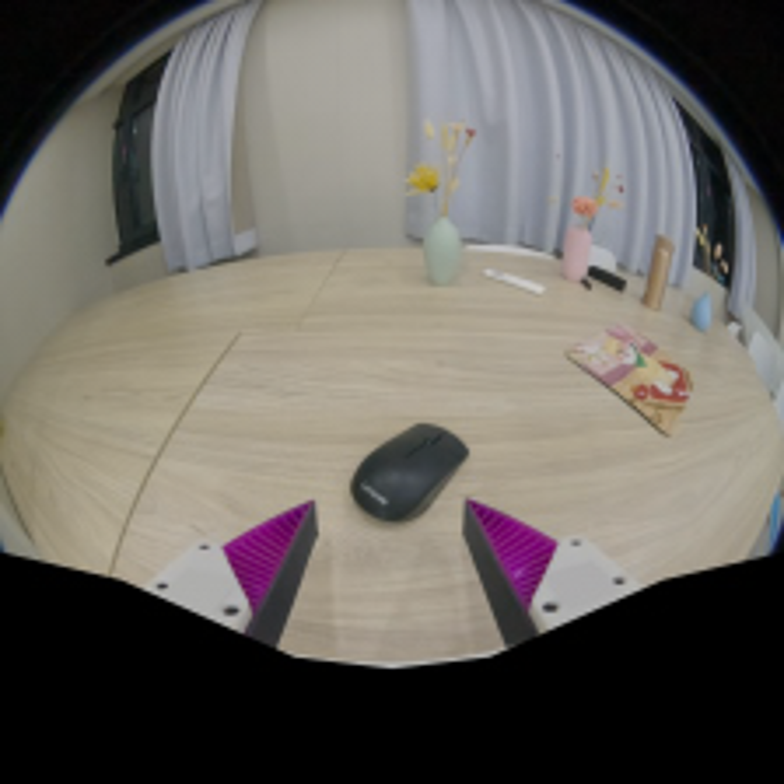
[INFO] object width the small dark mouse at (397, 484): 5.7 centimeters.
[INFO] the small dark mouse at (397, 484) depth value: 21.4 centimeters.
